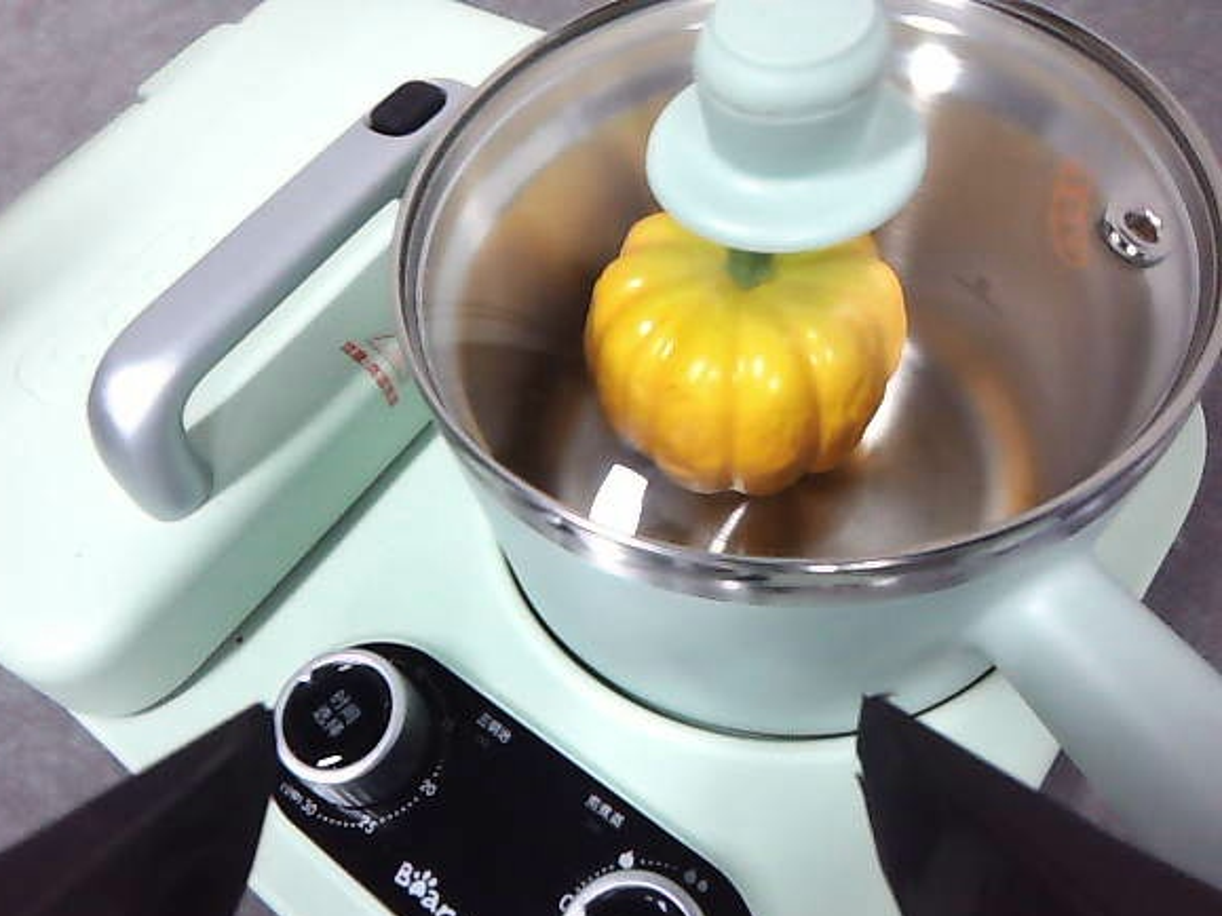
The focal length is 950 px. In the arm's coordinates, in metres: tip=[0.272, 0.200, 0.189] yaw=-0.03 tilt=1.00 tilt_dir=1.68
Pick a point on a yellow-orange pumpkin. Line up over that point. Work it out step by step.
Yellow-orange pumpkin: at (748, 349)
Going straight down, the gripper lands at: (653, 895)
Offset right in the picture ~ 0.033 m
Offset up in the picture ~ 0.112 m
Picture right, in the arm's axes = (cos(yaw), sin(yaw)) = (cos(-0.03), sin(-0.03)) = (1.000, -0.030)
Picture up, in the arm's axes = (-sin(yaw), cos(yaw)) = (0.030, 1.000)
Move = offset right * picture right + offset up * picture up = 0.033 * (1.000, -0.030) + 0.112 * (0.030, 1.000) = (0.036, 0.111) m
Goal = tip + move = (0.272, 0.200) + (0.036, 0.111) = (0.308, 0.311) m
Length of the move = sqrt(0.036**2 + 0.111**2) = 0.117 m
Already lined up (within 0.02 m)? 0.117 >= 0.02, so no
